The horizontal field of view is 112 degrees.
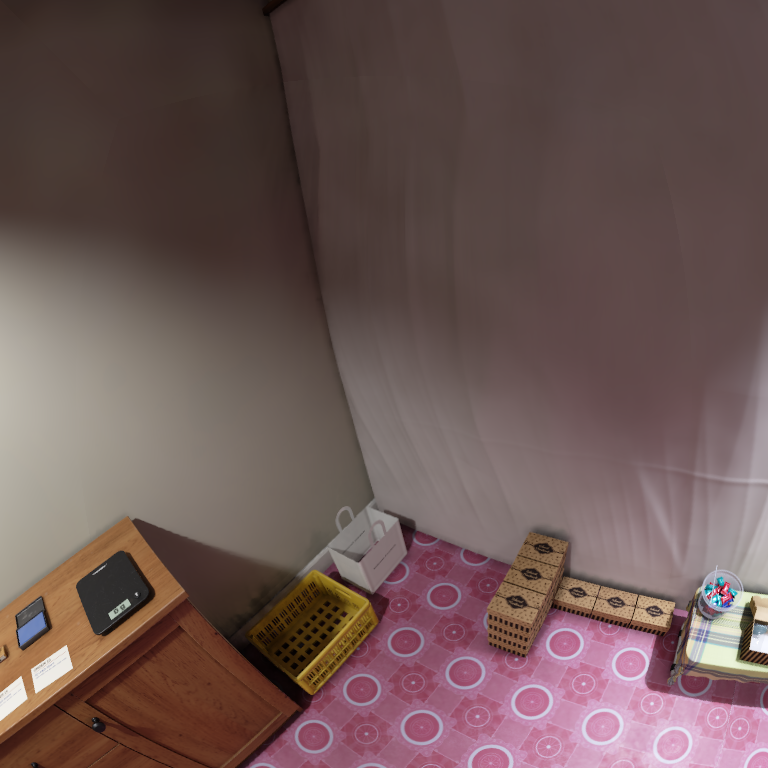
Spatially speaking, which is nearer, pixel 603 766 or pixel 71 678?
pixel 71 678

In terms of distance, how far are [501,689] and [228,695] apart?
2.777ft

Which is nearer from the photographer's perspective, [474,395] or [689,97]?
[689,97]

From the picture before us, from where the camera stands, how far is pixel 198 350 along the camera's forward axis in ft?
3.569

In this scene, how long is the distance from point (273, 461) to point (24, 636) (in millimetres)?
1019

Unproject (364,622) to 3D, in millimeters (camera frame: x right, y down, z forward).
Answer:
(-71, 873, 1252)

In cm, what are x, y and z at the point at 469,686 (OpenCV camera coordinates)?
(28.4, 100.6, 101.1)

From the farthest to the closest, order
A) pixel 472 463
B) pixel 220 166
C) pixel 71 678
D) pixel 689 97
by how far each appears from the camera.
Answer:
pixel 472 463 > pixel 220 166 > pixel 689 97 > pixel 71 678

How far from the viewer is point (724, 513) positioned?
0.782 m

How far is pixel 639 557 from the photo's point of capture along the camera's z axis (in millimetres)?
1032

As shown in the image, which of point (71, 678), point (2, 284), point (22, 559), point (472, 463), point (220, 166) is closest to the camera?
point (71, 678)

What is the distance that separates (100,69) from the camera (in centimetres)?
63.6

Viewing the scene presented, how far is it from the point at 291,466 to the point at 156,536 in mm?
574

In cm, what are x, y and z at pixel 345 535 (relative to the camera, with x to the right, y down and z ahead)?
(-16.0, 63.1, 154.6)

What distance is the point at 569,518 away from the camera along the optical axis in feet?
3.765

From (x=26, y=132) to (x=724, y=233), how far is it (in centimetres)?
166.8

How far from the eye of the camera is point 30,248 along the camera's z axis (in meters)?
0.646

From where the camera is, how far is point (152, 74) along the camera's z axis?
0.764 m

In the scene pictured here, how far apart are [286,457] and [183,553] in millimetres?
520

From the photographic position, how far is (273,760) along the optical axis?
830 mm

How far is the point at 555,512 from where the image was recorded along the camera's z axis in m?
1.176

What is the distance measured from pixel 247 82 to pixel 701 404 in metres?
1.690

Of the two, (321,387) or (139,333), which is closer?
(139,333)
